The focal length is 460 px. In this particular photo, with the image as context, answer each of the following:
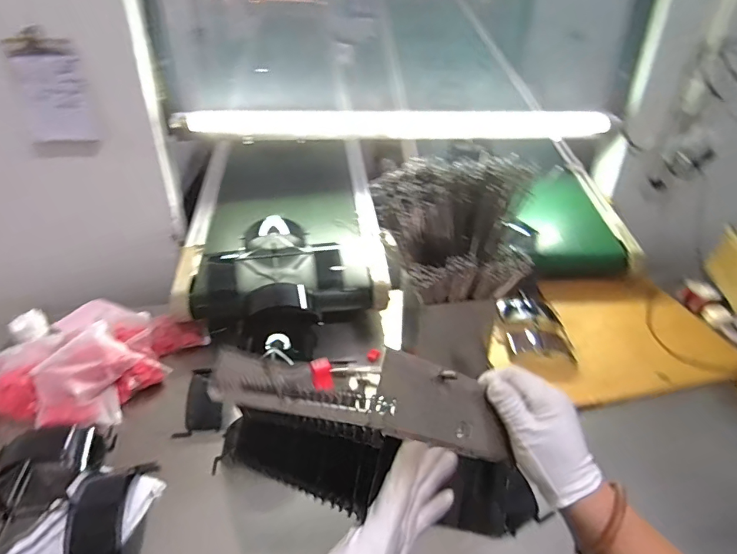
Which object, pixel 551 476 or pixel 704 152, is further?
pixel 704 152

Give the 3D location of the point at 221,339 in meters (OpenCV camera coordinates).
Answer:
(-0.333, 0.141, 1.035)

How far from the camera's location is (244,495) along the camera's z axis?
0.710m

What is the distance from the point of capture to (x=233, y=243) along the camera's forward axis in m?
1.149

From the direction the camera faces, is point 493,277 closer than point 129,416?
Yes

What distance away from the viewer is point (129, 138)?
1.164 metres

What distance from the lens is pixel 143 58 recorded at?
3.555ft

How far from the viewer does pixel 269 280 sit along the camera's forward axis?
3.381 feet

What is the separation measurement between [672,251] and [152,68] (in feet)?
4.782

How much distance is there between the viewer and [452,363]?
3.248 ft

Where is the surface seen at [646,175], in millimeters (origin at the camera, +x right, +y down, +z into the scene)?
(850, -310, 1395)

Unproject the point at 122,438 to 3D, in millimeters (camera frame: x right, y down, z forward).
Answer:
(-444, 292, 824)

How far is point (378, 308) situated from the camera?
1043 mm

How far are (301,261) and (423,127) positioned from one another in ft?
1.659

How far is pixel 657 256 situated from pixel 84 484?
146.2 centimetres

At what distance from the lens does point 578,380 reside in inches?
36.86

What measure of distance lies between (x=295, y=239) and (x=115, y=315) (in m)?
0.433

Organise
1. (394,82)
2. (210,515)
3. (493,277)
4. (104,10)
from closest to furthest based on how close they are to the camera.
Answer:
(210,515) → (493,277) → (104,10) → (394,82)

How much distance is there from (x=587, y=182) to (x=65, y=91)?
4.852 ft

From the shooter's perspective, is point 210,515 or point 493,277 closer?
point 210,515

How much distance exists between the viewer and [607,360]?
3.357ft

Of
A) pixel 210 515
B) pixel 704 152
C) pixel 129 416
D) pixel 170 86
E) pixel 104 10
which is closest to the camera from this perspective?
pixel 210 515

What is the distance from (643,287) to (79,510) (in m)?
1.280
